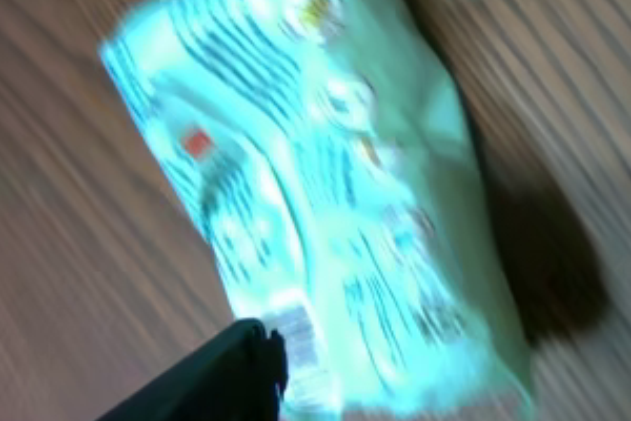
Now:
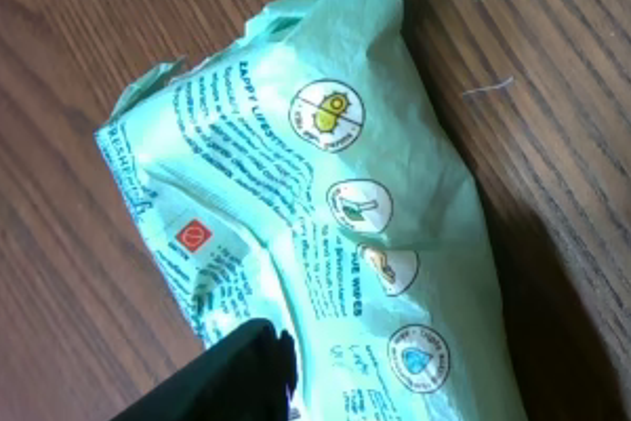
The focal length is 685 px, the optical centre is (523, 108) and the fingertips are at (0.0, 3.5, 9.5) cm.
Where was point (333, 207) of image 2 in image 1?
[322, 106]
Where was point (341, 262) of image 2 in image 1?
[333, 160]
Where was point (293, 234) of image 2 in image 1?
[287, 138]
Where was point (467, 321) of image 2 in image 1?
[453, 207]
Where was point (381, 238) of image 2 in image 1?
[368, 132]
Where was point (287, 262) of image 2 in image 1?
[283, 165]
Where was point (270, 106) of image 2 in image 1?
[259, 10]
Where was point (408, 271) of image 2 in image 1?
[395, 162]
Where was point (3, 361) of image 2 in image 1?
[32, 305]
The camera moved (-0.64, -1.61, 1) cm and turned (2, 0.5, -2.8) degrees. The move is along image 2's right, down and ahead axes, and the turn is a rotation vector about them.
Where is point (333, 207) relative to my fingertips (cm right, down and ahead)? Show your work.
In image 1: (322, 106)
Lens distortion: small
Corrected for the turn = (322, 106) rotated by (-2, -0.5, 2.8) degrees = (315, 120)
Disparity in y = 120 - 207 = -87 px
Pixels from centre = 120 - 108 = 12 px
Depth = (focal length * move down - pixels from centre * move ahead) / disparity = (685 * (-1.61) - 12 * 1) / (-87) = (-1102.85 - 12) / (-87) = -1114.85 / (-87) = 12.8 cm
Right of the camera = (x - centre x) * depth / focal length = (333 - 523) * 12.8 / 685 = -3.6 cm
Down from the camera = (y - centre y) * depth / focal length = (207 - 108) * 12.8 / 685 = 1.8 cm
Offset = (right, down, depth) - fingertips = (-3.6, 1.8, 12.8) - (0.0, 3.5, 9.5) = (-3.6, -1.7, 3.3) cm
Would the fingertips close on that exact spot? no
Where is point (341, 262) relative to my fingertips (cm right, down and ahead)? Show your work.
In image 1: (333, 160)
Lens distortion: small
Corrected for the turn = (333, 160) rotated by (-2, -0.5, 2.8) degrees = (323, 175)
Disparity in y = 175 - 262 = -87 px
Pixels from centre = 175 - 108 = 67 px
Depth = (focal length * move down - pixels from centre * move ahead) / disparity = (685 * (-1.61) - 67 * 1) / (-87) = (-1102.85 - 67) / (-87) = -1169.85 / (-87) = 13.4 cm
Right of the camera = (x - centre x) * depth / focal length = (341 - 523) * 13.4 / 685 = -3.6 cm
Down from the camera = (y - centre y) * depth / focal length = (262 - 108) * 13.4 / 685 = 3.0 cm
Offset = (right, down, depth) - fingertips = (-3.6, 3.0, 13.4) - (0.0, 3.5, 9.5) = (-3.6, -0.5, 3.9) cm
Would the fingertips close on that exact spot? no
